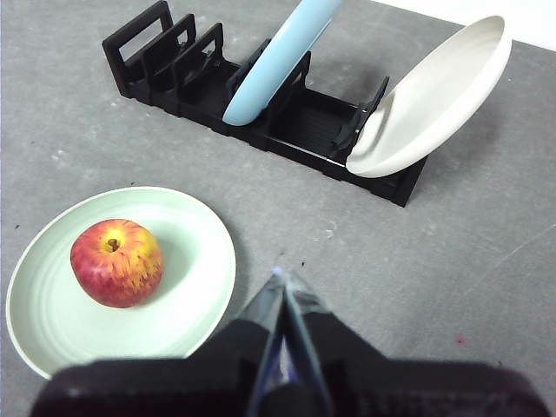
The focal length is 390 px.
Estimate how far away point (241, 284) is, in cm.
38.6
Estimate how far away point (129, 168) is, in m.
0.46
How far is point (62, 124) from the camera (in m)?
0.50
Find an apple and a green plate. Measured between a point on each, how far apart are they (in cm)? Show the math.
Apple: at (116, 255), depth ≈ 31.9 cm
Green plate: at (61, 329), depth ≈ 34.1 cm
Offset in the image plane ≈ 8.8 cm
Depth offset = 34.1 - 31.9 = 2.2 cm
Straight-line distance = √(offset in the image plane² + depth offset²) = √(8.8² + 2.2²) = 9.1 cm
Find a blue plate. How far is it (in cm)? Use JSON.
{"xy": [309, 19], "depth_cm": 34.3}
